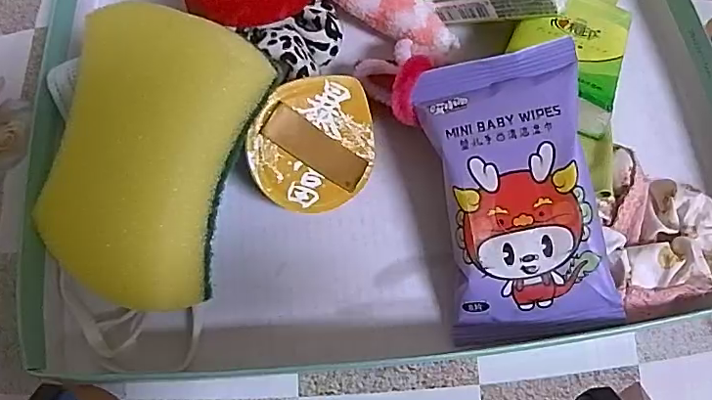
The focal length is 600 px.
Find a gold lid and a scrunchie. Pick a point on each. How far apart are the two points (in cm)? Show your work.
Gold lid: pixel (315, 144), depth: about 21.1 cm
Scrunchie: pixel (691, 242), depth: about 19.1 cm
Difference in the image plane: about 14.3 cm
Depth difference = 21.1 - 19.1 = 2.0 cm
Total distance = sqrt(difference in the image plane^2 + depth difference^2) = sqrt(14.3^2 + 2.0^2) = 14.4 cm
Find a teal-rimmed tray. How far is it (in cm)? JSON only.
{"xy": [691, 17], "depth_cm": 23.2}
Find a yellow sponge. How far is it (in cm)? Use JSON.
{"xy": [154, 154], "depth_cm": 17.8}
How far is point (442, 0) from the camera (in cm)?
23.8
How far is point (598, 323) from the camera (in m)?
0.193
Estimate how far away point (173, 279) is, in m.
0.184
